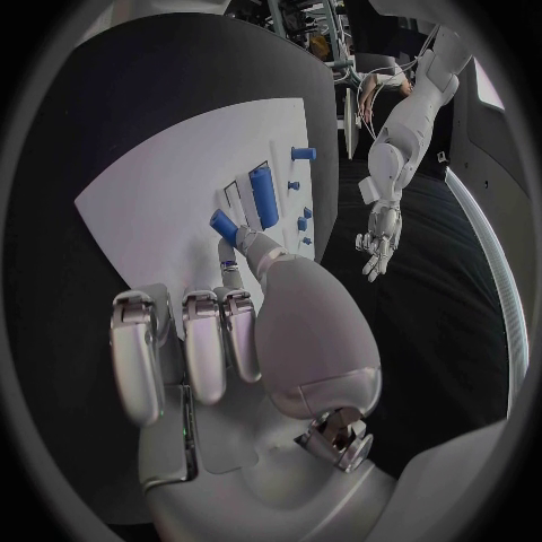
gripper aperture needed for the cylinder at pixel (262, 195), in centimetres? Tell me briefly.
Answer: The cylinder at pixel (262, 195) is approximately 2.5 centimetres in width.
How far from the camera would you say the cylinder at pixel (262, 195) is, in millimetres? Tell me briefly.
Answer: Relative to the camera, the cylinder at pixel (262, 195) sits at a depth of 174 millimetres.
